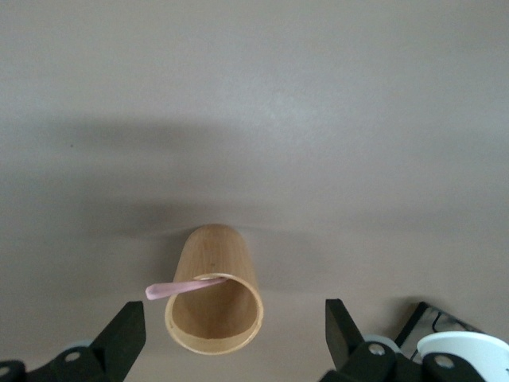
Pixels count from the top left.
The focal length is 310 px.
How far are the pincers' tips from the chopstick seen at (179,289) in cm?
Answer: ~6.2cm
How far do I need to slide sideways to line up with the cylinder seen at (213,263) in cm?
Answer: Left: 2.6cm
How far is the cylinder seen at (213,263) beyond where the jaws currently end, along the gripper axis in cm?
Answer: ~10.4cm
